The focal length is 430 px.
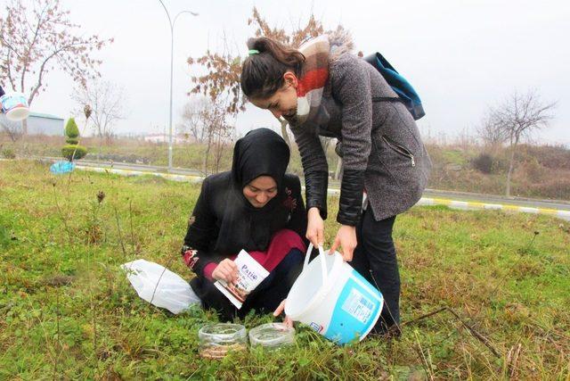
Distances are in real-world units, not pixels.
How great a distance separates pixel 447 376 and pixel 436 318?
0.88m

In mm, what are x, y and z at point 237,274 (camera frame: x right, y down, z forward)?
(-216, 379, 1967)

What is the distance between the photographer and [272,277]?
7.55ft

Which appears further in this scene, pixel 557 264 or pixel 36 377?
pixel 557 264

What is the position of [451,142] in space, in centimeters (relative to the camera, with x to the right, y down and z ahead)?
(954, -276, 2495)

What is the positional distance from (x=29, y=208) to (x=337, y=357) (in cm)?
377

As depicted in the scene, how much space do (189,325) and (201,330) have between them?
31 cm

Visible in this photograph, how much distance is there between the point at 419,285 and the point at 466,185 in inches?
711

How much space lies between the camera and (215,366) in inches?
61.9

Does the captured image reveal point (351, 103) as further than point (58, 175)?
No

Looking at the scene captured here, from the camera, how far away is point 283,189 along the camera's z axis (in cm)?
230

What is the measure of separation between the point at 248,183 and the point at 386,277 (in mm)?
776

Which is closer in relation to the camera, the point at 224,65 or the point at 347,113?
the point at 347,113

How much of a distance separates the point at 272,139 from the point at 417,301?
1.46 m

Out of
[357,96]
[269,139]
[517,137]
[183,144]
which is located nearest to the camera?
[357,96]

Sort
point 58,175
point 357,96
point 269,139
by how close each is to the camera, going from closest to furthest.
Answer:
1. point 357,96
2. point 269,139
3. point 58,175

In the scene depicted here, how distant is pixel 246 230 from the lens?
2252 mm

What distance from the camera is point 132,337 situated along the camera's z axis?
1.72 m

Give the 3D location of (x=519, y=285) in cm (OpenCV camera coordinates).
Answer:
(176, 71, 326)

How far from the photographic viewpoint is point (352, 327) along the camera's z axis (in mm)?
1653

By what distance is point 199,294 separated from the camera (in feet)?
7.82

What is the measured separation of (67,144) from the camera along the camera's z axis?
13.1m

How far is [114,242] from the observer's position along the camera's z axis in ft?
11.1
